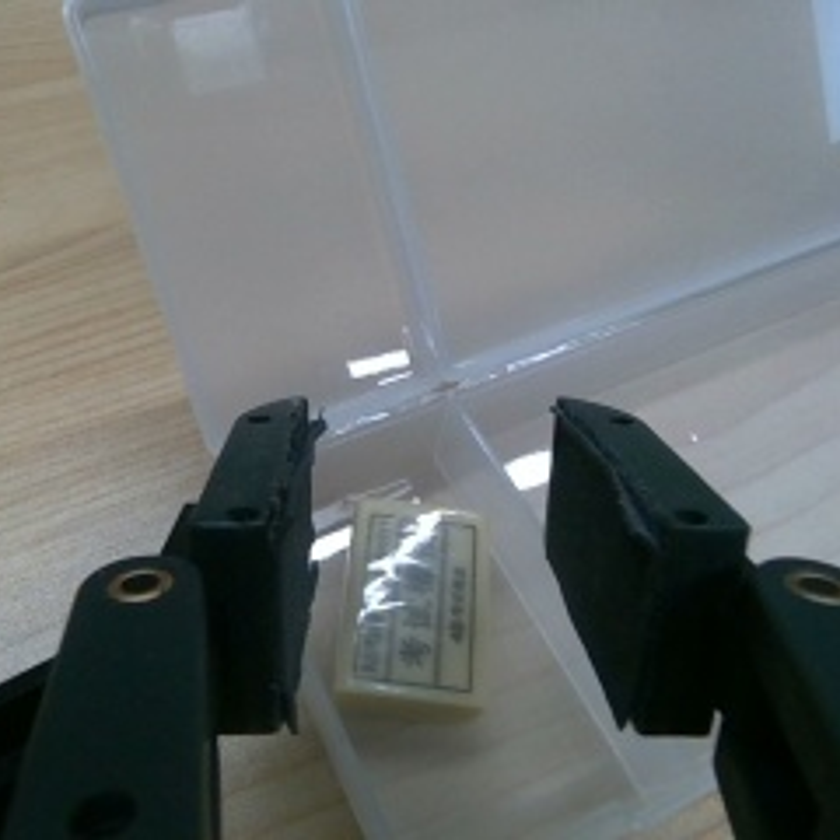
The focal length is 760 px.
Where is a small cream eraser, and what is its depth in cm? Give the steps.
Pixel: (411, 638)
Endpoints: (406, 711), (424, 509)
Size in pixels = sqrt((424 - 406)**2 + (711 - 509)**2) = 203 px
True size ~ 3.4 cm
Distance from the camera = focal length * true size / size in pixels = 760 * 3.4 / 203 = 12.7 cm
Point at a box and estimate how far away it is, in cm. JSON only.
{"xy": [705, 215], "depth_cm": 15.3}
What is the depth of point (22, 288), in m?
0.17
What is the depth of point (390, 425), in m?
0.13
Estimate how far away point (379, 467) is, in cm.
14.2
